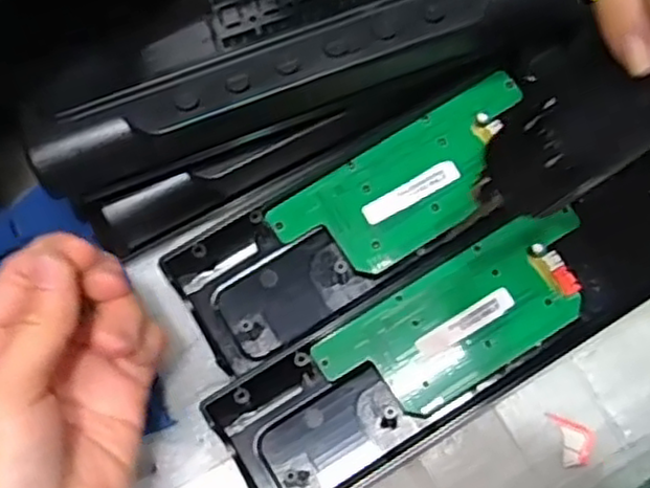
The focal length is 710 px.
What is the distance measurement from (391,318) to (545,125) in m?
0.136

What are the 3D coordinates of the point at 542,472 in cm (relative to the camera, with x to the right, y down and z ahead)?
(9.9, 10.3, 30.4)

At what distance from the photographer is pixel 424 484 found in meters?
0.307

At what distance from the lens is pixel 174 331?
33.5 cm

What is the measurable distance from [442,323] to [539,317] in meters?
0.044

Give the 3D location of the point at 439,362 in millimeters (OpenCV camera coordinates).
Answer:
(52, 54, 312)

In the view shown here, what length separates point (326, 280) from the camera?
34.1 centimetres

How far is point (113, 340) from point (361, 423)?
119mm

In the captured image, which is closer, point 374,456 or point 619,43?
point 619,43

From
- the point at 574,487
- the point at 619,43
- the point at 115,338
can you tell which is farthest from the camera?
the point at 574,487

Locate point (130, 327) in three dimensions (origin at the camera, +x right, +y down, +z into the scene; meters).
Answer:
(-0.070, 0.031, 0.260)

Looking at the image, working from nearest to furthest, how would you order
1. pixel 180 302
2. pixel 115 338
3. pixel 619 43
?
pixel 619 43 → pixel 115 338 → pixel 180 302

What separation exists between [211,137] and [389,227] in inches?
3.54

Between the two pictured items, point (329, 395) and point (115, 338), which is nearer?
point (115, 338)

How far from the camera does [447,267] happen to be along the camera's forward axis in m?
0.329

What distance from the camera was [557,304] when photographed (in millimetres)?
315

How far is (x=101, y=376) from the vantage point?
0.907 ft

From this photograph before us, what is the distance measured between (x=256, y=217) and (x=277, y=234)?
0.016 m

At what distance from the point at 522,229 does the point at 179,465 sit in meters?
0.192

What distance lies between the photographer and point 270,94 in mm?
310

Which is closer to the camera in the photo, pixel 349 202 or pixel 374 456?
pixel 374 456

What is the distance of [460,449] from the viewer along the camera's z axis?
1.006ft

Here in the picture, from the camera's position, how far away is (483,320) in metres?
0.316
